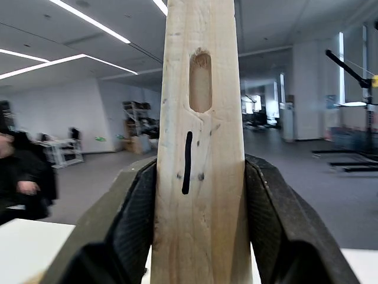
depth difference (the spot at pixel [180, 9] farther than the spot at pixel [173, 214]): 26 millimetres.
camera-to-pale wooden leg at [200, 118] distance: 84 millimetres.
the spot at pixel [214, 235] depth (from camera): 73 millimetres.
depth of the spot at pixel [239, 96]: 88 millimetres.
Euclidean the pale wooden leg at [200, 118]–the spot at pixel [214, 235]: 51 millimetres.
the spot at pixel [198, 257] depth from viewpoint: 72 millimetres.
camera-to-spot at pixel [213, 86] distance: 88 millimetres.
